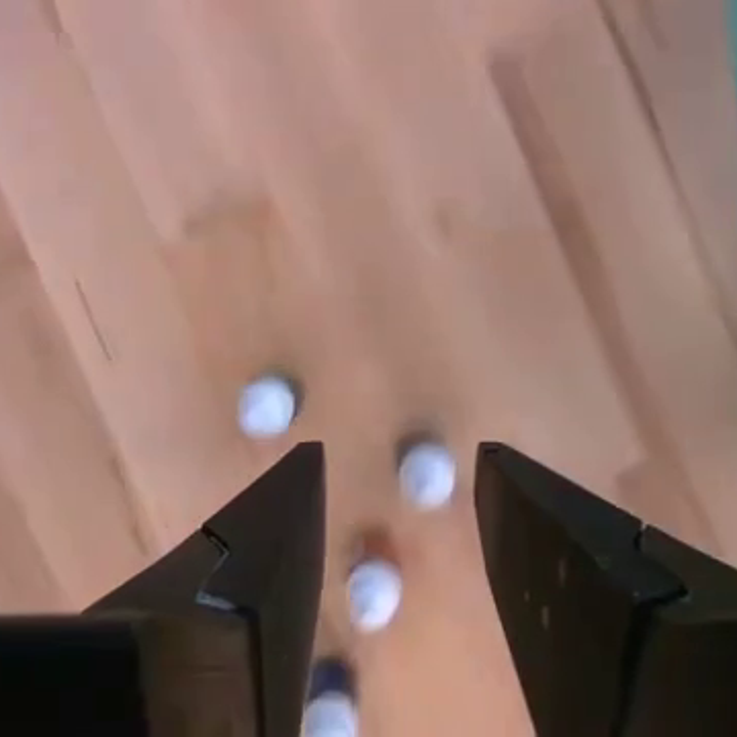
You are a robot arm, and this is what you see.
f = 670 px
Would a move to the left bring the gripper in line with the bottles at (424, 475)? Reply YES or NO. NO
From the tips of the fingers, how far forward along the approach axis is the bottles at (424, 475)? Still 8.5cm.
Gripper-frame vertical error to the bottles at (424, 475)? You'd move 4.8cm down.
